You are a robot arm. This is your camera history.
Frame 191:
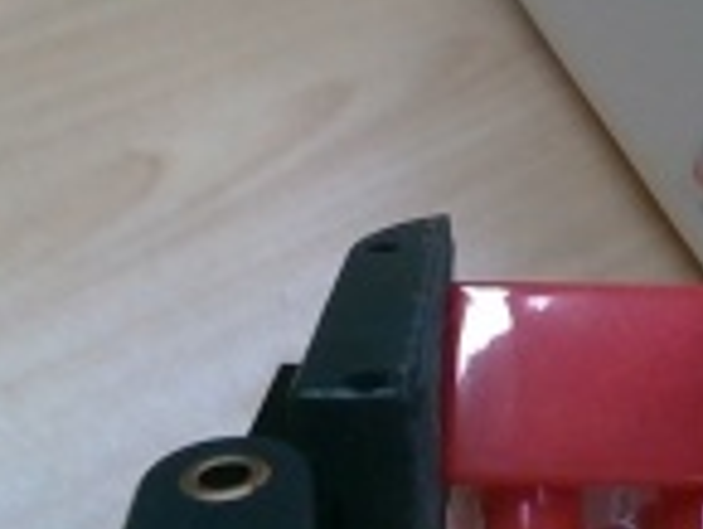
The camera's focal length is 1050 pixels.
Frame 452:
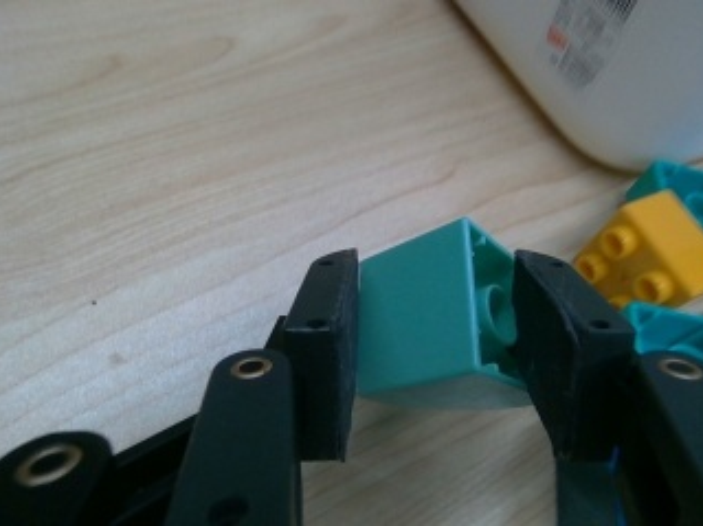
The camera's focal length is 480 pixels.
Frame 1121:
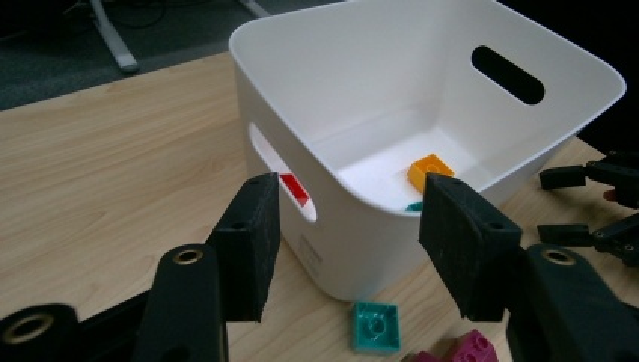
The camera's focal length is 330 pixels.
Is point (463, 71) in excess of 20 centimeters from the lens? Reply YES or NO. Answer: YES
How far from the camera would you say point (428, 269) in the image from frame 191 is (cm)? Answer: 9.3 centimeters
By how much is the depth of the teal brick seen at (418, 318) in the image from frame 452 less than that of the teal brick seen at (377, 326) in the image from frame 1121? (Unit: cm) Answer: 14.8 centimeters
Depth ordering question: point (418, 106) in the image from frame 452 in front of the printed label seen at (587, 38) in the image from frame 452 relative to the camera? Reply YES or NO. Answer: NO
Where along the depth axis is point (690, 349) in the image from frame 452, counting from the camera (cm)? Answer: 12.3 centimeters
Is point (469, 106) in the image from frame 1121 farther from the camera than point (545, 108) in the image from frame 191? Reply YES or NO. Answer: YES
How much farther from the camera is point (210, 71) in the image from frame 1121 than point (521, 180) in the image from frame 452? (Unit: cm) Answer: 24.7 centimeters
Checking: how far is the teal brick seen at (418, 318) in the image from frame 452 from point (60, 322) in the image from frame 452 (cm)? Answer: 10.0 centimeters
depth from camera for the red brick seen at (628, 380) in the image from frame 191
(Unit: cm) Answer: 8.8 centimeters
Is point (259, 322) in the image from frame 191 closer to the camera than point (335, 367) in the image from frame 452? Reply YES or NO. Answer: NO
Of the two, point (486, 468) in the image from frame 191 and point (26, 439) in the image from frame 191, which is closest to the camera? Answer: Point (486, 468) in the image from frame 191
